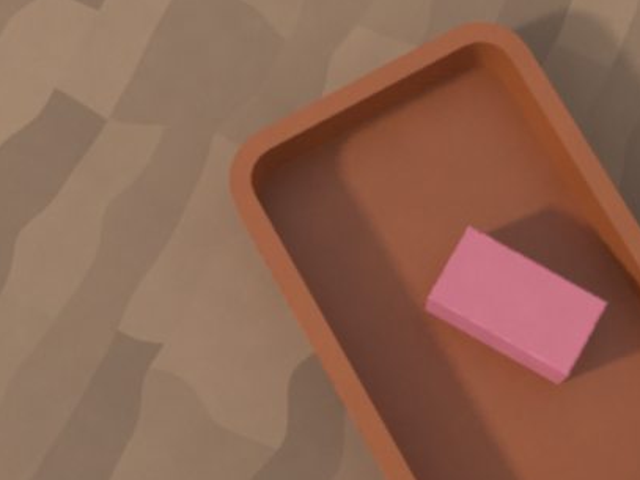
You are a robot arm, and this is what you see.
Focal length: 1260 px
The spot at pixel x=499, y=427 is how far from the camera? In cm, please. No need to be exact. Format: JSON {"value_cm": 35}
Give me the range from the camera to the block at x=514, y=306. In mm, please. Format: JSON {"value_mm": 333}
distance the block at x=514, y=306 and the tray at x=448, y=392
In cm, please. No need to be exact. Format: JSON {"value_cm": 3}
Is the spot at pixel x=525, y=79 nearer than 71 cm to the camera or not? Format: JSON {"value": true}
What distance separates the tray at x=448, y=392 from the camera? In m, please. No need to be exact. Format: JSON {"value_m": 0.35}
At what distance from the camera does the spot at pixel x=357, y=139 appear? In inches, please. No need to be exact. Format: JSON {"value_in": 14}
